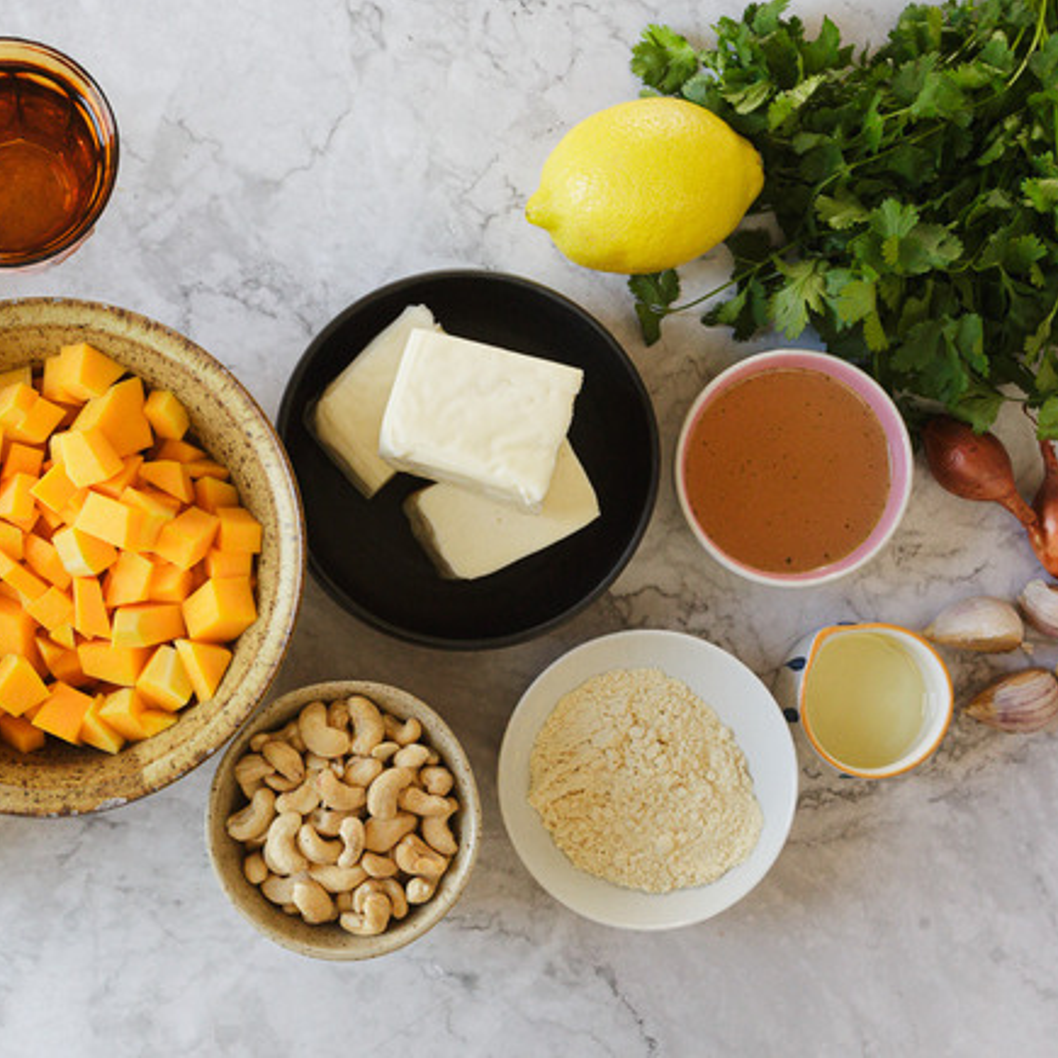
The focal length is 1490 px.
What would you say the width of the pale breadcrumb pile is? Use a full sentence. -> The physical width of the pale breadcrumb pile comes out to 85 millimetres.
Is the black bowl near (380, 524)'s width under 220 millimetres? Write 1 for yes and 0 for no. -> 1
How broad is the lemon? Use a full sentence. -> For the lemon, the width is 66 millimetres.
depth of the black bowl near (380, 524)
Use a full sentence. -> From the lens, the black bowl near (380, 524) is about 613 millimetres away.
